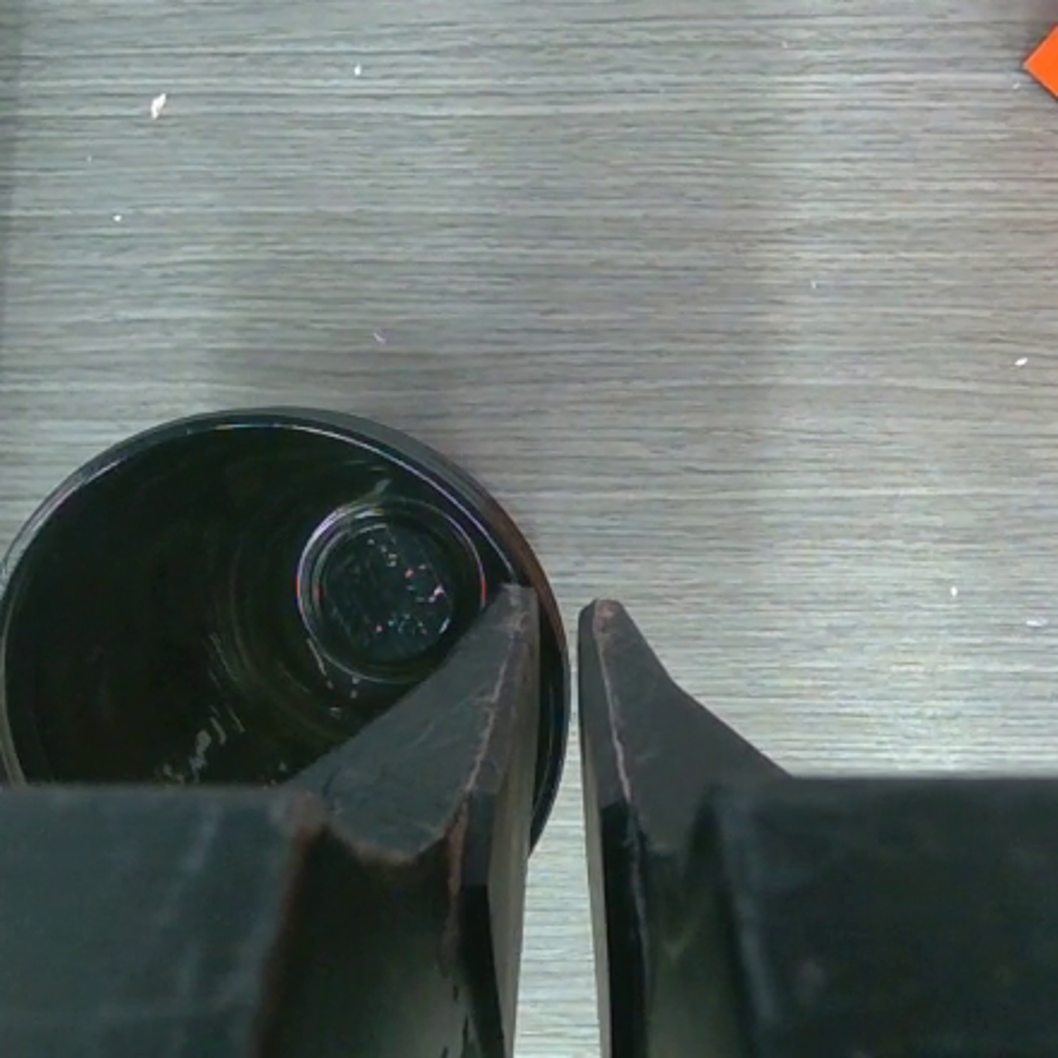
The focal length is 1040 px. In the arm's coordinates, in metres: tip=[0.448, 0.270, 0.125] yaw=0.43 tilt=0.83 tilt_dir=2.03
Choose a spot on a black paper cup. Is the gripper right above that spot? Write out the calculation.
Black paper cup: pixel (260, 567)
Going straight down, the gripper lands at: (575, 549)
Offset right in the image: about -0.057 m
Offset up in the image: about 0.003 m
Image right, in the arm's axes = (cos(yaw), sin(yaw)) = (cos(0.43), sin(0.43)) = (0.909, 0.417)
Image up, in the arm's axes = (-sin(yaw), cos(yaw)) = (-0.417, 0.909)
Move = offset right * image right + offset up * image up = -0.057 * (0.909, 0.417) + 0.003 * (-0.417, 0.909) = (-0.053, -0.021) m
Goal = tip + move = (0.448, 0.270) + (-0.053, -0.021) = (0.395, 0.249) m
Distance to move = sqrt((-0.053)^2 + (-0.021)^2) = 0.057 m
Lined up (within 0.02 m)? 0.057 >= 0.02, so no
